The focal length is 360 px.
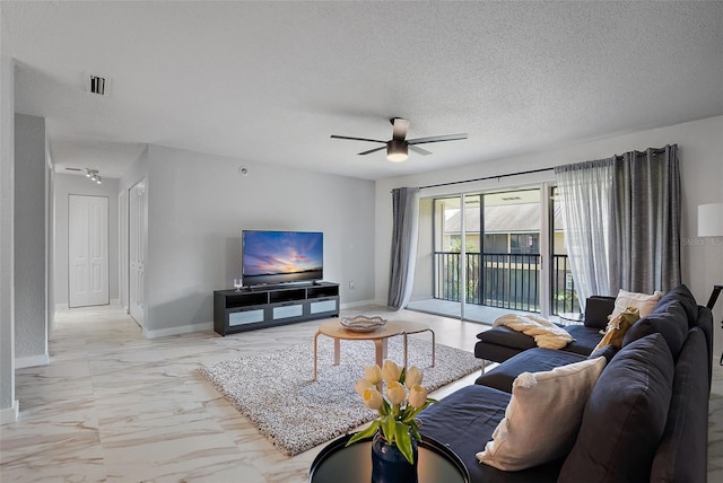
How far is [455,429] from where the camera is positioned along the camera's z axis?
1.55m

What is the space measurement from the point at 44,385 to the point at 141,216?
2498mm

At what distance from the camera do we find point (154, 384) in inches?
120

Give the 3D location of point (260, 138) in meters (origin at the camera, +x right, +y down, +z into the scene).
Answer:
(-1.16, -1.19, 4.18)

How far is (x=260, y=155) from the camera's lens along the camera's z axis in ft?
16.4

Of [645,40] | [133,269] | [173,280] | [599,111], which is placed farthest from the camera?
[133,269]

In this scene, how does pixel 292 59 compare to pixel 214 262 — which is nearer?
pixel 292 59

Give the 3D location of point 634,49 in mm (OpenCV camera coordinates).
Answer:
(1702, -1202, 2268)

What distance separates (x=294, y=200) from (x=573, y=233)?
394cm

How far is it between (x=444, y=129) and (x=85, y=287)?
679cm

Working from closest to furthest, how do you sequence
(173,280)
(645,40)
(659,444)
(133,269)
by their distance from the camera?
(659,444)
(645,40)
(173,280)
(133,269)

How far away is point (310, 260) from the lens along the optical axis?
5.69m

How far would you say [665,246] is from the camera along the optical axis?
3607mm

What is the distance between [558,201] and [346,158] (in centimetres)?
288

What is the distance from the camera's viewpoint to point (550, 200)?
4789 millimetres

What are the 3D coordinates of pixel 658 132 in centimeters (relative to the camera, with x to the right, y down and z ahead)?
(308, -113, 377)

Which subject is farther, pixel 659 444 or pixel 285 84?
pixel 285 84

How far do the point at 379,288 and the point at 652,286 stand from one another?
4.20 metres

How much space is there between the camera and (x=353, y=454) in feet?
4.18

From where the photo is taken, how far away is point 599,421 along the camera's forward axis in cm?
96

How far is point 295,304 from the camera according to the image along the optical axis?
5266 mm

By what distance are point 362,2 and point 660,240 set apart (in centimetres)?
370

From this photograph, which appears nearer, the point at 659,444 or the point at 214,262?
the point at 659,444
